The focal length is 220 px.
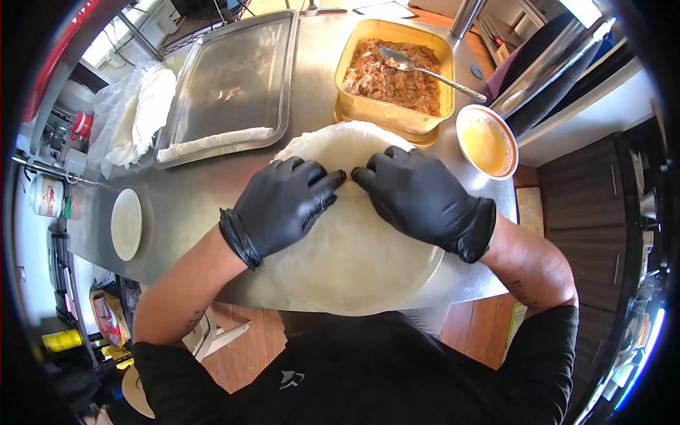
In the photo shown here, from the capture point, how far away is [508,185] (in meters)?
0.291

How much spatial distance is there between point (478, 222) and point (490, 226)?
0.014 metres

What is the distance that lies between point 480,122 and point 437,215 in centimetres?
22.8

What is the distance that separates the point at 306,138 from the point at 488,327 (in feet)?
5.010

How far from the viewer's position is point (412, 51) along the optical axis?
26.8cm

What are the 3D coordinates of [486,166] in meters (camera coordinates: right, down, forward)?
(0.223, -0.075, 0.277)

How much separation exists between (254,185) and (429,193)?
0.176 meters

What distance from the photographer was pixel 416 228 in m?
0.200

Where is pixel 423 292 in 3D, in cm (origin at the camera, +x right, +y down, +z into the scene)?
(18.1, 17.1, 43.8)

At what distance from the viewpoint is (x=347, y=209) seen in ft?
0.902

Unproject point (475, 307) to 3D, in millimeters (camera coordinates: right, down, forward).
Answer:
(790, 544, 1032)

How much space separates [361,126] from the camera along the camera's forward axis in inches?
10.67

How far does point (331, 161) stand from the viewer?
268 mm

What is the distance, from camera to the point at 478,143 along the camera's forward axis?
0.284 m

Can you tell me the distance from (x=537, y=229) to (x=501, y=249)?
4.852 ft

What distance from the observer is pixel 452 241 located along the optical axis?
7.49 inches

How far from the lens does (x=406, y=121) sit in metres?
0.265

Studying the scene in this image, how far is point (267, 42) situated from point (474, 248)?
1.649 ft
